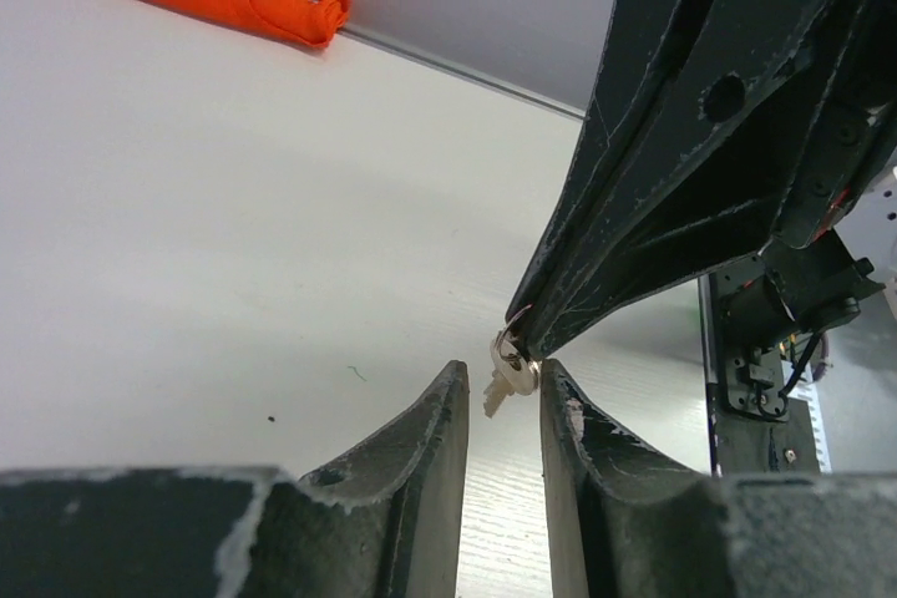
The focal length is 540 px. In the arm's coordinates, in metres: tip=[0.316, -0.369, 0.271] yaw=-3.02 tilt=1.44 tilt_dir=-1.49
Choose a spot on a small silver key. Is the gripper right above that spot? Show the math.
Small silver key: pixel (507, 378)
Where the gripper would land: (499, 373)
Error right in the image ≈ 0.003 m
Error up in the image ≈ 0.001 m
Image right, in the arm's axes = (cos(yaw), sin(yaw)) = (cos(-3.02), sin(-3.02)) = (-0.993, -0.121)
Image up, in the arm's axes = (-sin(yaw), cos(yaw)) = (0.121, -0.993)
Move = error right × image right + error up × image up = 0.003 × (-0.993, -0.121) + 0.001 × (0.121, -0.993) = (-0.003, -0.001) m
New position = tip + move = (0.316, -0.369) + (-0.003, -0.001) = (0.313, -0.370) m
Distance to move = √((-0.003)² + (-0.001)²) = 0.003 m
Lined up (within 0.02 m)? 0.003 < 0.02, so yes
